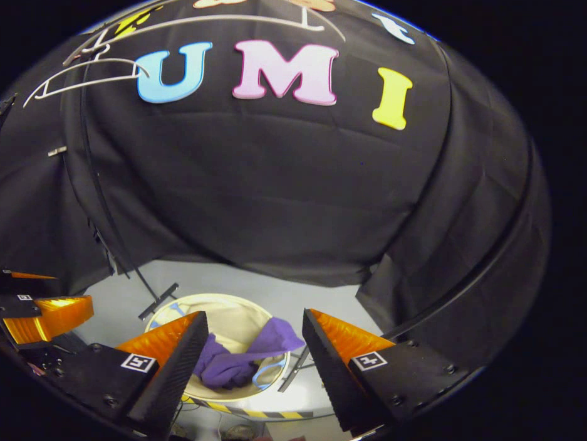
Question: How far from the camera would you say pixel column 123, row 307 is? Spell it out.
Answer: Seventy-three centimetres

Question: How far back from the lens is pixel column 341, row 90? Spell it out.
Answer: Fifty-five centimetres

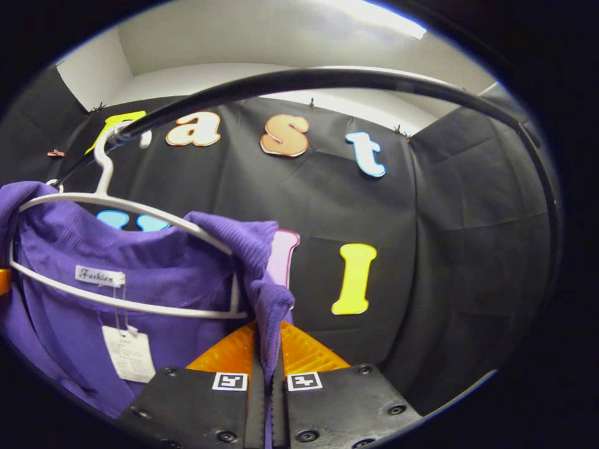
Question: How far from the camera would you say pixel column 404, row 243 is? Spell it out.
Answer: Eighty centimetres

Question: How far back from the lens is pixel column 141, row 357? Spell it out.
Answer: Ten centimetres

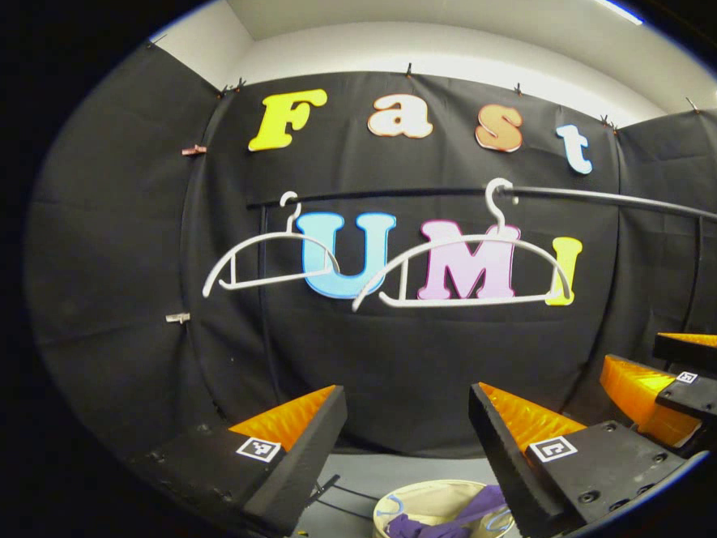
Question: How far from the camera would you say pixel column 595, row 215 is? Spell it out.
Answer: Sixty-eight centimetres

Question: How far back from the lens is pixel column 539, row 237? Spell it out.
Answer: Seventy-two centimetres

